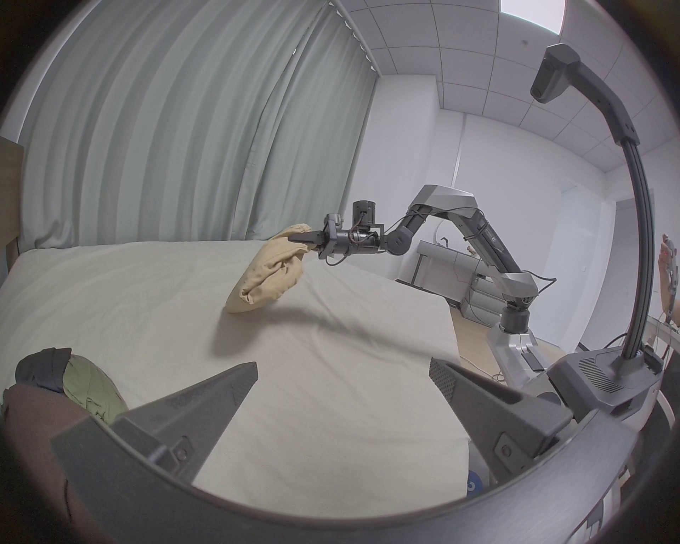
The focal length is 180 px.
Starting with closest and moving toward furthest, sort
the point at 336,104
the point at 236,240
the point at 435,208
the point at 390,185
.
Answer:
the point at 435,208
the point at 236,240
the point at 336,104
the point at 390,185

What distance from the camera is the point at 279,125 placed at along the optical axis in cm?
113.4

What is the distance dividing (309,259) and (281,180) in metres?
0.740

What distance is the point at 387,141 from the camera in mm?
1896

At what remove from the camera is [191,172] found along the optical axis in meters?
0.797

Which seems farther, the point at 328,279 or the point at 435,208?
the point at 328,279

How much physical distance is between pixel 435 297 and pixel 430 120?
7.299 ft

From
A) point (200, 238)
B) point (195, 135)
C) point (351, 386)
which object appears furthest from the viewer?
point (200, 238)

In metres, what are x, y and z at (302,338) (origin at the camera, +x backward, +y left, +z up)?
(-0.429, 0.091, -0.161)

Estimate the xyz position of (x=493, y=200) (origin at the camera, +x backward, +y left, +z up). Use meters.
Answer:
(-2.013, -2.177, 1.017)

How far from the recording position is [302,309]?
22.22 inches

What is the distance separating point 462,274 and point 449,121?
7.686 ft

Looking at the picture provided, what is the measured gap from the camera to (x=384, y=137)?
189.8 centimetres

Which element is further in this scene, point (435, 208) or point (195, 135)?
point (195, 135)

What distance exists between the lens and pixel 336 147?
1.731 meters

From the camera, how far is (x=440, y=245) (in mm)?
2258

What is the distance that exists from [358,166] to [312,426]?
7.946 ft

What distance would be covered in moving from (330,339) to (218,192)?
119.3cm

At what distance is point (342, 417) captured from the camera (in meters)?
0.255

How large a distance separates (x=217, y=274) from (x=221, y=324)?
0.328 metres

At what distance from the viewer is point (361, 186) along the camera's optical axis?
83.05 inches

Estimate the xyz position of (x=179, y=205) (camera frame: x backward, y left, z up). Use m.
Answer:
(-0.828, 0.939, 0.392)

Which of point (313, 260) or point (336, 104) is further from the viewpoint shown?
point (336, 104)
